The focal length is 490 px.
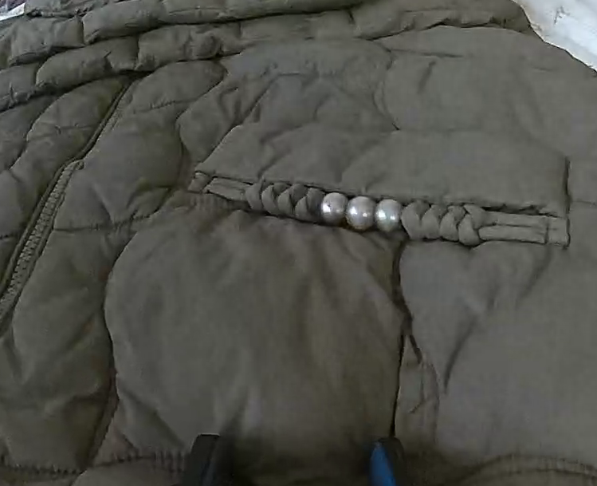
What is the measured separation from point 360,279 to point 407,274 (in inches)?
0.56

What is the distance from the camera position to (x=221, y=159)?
197 mm

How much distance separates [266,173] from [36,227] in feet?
0.32

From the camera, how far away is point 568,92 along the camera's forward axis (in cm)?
18.2

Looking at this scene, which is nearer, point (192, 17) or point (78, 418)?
point (78, 418)

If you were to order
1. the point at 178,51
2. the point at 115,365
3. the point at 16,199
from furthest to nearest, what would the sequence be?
the point at 178,51 > the point at 16,199 > the point at 115,365

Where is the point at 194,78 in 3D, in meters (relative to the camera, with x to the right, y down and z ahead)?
(-0.059, -0.096, 0.269)

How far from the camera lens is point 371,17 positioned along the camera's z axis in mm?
282

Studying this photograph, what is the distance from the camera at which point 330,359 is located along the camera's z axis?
0.13 meters

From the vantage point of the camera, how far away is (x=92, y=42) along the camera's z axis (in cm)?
29.6

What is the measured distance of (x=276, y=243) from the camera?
0.516 ft

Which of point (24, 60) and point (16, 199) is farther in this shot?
point (24, 60)

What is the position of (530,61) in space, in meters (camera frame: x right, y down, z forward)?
(0.112, -0.093, 0.212)

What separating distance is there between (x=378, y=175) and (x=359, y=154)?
0.02 meters

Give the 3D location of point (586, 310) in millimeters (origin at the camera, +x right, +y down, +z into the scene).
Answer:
(78, 15, 116)

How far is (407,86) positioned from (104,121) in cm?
16.1

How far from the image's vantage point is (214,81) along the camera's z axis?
0.26 metres

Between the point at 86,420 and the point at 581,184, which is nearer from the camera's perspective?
the point at 86,420

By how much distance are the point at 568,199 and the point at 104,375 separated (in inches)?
6.10

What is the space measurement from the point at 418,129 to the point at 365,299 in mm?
85

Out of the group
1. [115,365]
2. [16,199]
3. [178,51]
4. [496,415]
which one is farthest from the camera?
[178,51]

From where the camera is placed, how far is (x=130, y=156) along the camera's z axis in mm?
208

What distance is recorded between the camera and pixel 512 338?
0.391 ft
